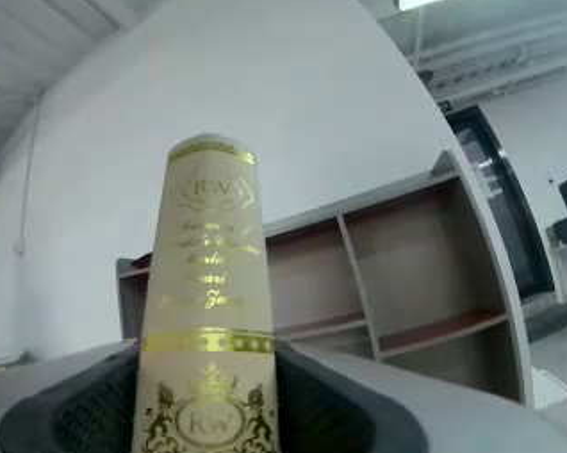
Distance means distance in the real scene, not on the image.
distance point x=109, y=52 to point x=323, y=52	50 in
deeper of point x=109, y=52 and point x=207, y=164	point x=109, y=52
point-to-point distance point x=106, y=263–point x=4, y=282	41 in
range to point x=4, y=282	42 in
point x=106, y=263 camera range	34 in
point x=323, y=52 camera depth	31 in
